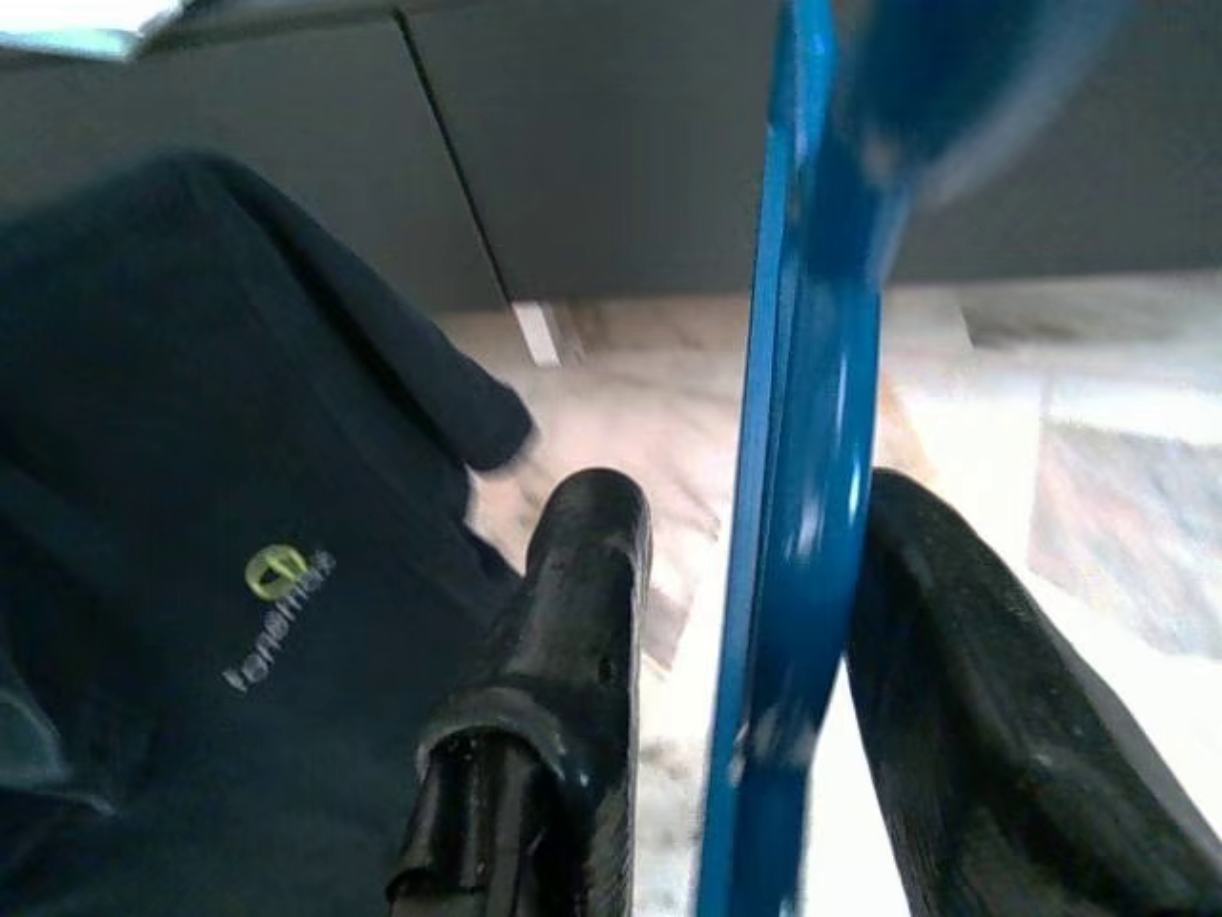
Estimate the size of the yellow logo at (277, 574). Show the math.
True size ≈ 2.2 cm
Opposite edges: (257, 554), (292, 589)
Size in the image = sqrt((292 - 257)^2 + (589 - 554)^2) = 49 px
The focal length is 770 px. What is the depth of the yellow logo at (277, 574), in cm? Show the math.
Distance = focal length * true size / size in the image = 770 * 2.2 / 49 = 34.6 cm
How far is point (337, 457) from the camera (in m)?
0.330
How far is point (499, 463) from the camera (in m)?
0.391
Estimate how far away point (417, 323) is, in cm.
33.6
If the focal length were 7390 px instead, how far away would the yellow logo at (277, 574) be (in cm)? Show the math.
Distance = focal length * true size / size in the image = 7390 * 2.2 / 49 = 331.8 cm
